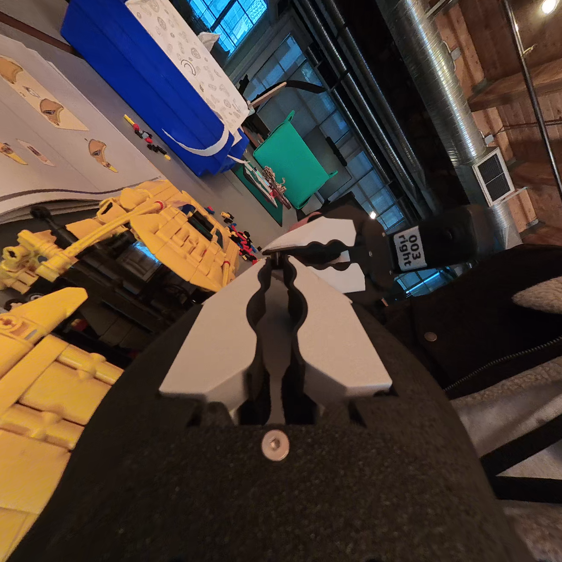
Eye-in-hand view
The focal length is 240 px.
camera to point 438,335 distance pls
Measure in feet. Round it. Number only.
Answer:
1
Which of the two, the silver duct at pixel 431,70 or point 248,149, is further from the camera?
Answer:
silver duct at pixel 431,70
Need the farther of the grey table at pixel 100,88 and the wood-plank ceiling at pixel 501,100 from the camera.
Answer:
wood-plank ceiling
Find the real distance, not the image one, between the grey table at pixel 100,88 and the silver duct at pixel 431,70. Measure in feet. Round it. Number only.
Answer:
12
